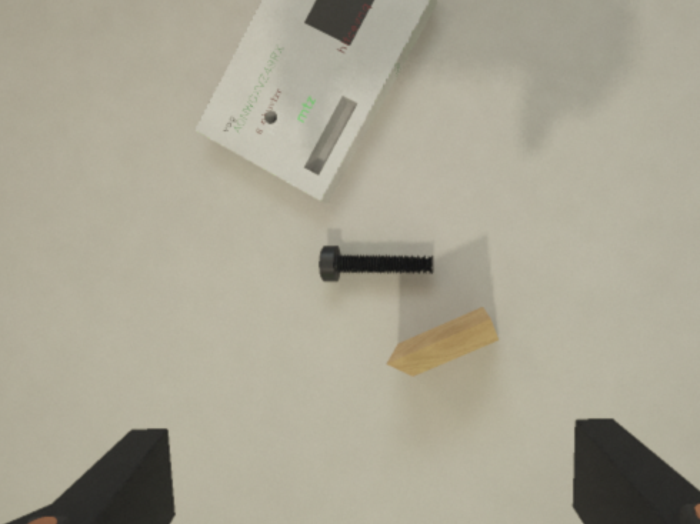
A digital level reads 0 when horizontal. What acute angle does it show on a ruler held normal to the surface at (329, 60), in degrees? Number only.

90

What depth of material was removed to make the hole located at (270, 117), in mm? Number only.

12

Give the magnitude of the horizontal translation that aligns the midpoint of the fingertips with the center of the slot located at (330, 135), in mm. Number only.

117

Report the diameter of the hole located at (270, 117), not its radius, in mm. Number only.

7

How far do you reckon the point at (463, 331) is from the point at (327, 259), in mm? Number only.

78

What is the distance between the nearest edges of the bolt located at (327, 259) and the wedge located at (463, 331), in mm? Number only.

26

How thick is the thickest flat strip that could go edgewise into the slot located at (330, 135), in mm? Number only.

9

